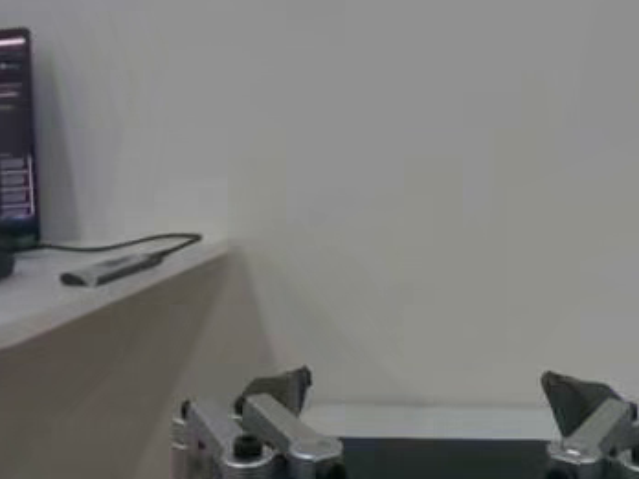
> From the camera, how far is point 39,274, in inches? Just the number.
23.4
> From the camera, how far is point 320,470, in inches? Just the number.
6.0
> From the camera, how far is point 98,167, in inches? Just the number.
30.5
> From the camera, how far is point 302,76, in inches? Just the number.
26.6
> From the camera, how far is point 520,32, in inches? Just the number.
23.4
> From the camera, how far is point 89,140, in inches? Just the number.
30.4
